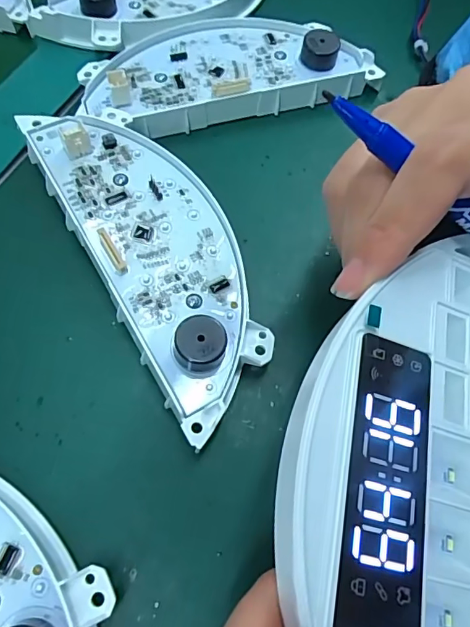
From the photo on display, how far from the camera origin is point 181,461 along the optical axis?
192 mm

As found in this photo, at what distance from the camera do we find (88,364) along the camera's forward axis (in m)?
0.208

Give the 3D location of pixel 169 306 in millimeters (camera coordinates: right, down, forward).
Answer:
(-28, -3, 203)

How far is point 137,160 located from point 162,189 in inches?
0.84

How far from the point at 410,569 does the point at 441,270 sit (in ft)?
0.297

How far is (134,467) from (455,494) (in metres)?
0.118

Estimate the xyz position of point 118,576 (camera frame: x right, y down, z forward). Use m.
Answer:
(-0.043, 0.098, 0.172)

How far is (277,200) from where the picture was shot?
0.834 ft

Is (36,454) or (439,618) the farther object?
(36,454)

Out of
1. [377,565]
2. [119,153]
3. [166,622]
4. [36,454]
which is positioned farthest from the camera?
[119,153]

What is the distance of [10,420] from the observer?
0.643ft

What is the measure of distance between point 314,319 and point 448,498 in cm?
10.4

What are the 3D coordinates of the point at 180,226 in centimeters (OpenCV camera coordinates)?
(-2.6, -4.1, 22.0)

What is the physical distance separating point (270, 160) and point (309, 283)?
8.0 cm

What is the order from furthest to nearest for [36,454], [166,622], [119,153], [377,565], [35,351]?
[119,153] → [35,351] → [36,454] → [166,622] → [377,565]

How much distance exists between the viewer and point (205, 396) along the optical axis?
189 mm

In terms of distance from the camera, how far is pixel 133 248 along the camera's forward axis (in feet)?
0.695

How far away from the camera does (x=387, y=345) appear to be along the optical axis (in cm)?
13.2

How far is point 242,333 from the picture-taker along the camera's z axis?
20.3cm

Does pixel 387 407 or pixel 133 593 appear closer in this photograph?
pixel 387 407

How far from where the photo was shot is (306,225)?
247 mm

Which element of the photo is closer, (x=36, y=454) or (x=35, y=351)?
(x=36, y=454)

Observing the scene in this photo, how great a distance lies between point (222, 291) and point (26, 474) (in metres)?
0.110
